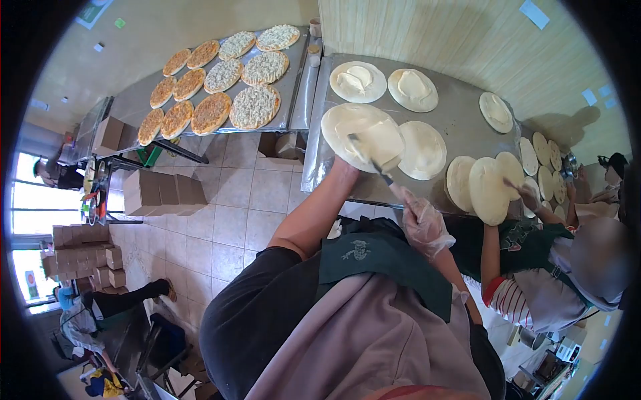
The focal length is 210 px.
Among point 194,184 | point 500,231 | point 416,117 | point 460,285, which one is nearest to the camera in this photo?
point 460,285

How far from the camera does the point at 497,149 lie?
574 mm

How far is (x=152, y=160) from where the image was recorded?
1.411 metres

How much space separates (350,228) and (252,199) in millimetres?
1073

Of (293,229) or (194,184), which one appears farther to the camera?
(194,184)

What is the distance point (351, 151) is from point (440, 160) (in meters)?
0.396

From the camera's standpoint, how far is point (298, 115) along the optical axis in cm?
67.5

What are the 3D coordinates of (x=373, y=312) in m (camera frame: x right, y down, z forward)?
(0.053, 0.111, 0.199)

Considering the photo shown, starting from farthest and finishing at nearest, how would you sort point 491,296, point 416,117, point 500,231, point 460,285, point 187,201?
point 187,201
point 416,117
point 500,231
point 491,296
point 460,285

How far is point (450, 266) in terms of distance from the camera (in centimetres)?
32.2

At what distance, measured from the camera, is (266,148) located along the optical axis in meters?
1.206

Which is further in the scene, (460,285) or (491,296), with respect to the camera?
(491,296)

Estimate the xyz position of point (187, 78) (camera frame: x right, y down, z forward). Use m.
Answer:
(-0.668, -0.645, 0.671)

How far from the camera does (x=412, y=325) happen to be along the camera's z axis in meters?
0.165

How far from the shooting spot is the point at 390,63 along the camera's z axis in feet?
2.085

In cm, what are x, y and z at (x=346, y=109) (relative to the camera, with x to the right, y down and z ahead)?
(5.1, -23.5, 43.2)

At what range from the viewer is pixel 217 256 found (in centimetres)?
141.1

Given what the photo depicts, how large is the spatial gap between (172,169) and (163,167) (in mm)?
151

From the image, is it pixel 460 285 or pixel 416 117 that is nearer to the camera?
pixel 460 285

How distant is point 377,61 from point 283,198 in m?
1.017

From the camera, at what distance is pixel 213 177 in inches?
56.64

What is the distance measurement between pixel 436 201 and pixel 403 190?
0.339 m

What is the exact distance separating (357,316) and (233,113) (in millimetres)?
739
